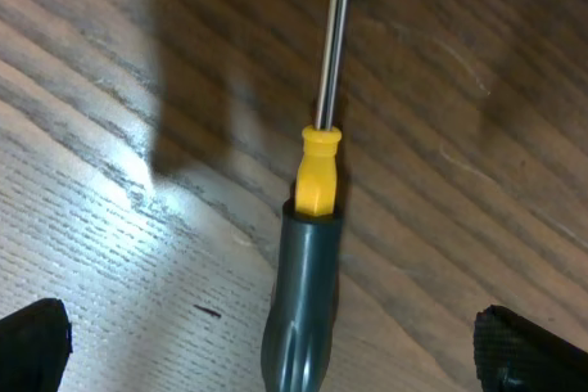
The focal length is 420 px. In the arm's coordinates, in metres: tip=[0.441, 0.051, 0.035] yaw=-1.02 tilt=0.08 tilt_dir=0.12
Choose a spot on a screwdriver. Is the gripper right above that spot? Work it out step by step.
Screwdriver: pixel (306, 288)
Spot straight below the gripper: (267, 231)
Offset right in the picture ≈ 0.012 m
Offset up in the picture ≈ -0.012 m
Picture right, in the arm's axes = (cos(yaw), sin(yaw)) = (cos(-1.02), sin(-1.02)) = (0.523, -0.852)
Picture up, in the arm's axes = (-sin(yaw), cos(yaw)) = (0.852, 0.523)
Move = offset right × picture right + offset up × picture up = 0.012 × (0.523, -0.852) + (-0.012) × (0.852, 0.523) = (-0.004, -0.017) m
New position = tip + move = (0.441, 0.051) + (-0.004, -0.017) = (0.437, 0.034) m
Distance to move = √((-0.004)² + (-0.017)²) = 0.017 m
Lined up (within 0.02 m)? 0.017 < 0.02, so yes
